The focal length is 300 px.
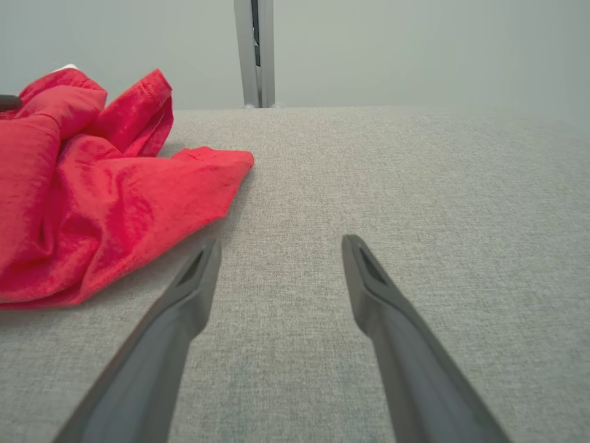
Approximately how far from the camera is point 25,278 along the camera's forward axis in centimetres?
13.7

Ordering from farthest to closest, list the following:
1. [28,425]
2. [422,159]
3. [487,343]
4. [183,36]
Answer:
[183,36] → [422,159] → [487,343] → [28,425]

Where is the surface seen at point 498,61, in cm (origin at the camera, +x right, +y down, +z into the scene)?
(45.0, -35.3, 69.2)

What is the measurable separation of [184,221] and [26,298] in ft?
0.28

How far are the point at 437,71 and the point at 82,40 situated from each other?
2.667 feet

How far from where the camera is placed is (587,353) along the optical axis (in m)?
0.15

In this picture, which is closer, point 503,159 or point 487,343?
point 487,343

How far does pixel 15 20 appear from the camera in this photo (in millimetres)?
598

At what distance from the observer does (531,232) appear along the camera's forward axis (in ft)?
0.70

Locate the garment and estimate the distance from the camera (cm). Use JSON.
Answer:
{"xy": [36, 202], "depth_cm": 14.4}

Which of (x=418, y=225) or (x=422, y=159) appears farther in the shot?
(x=422, y=159)

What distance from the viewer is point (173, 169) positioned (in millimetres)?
182

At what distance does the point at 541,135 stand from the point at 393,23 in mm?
449

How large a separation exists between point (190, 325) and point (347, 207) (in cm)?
16.2

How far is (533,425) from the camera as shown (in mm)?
133

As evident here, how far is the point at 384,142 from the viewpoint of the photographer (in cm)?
30.4

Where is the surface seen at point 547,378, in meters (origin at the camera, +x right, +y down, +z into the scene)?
(0.118, 0.073, 0.146)

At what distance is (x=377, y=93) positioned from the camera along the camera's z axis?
74.0 cm
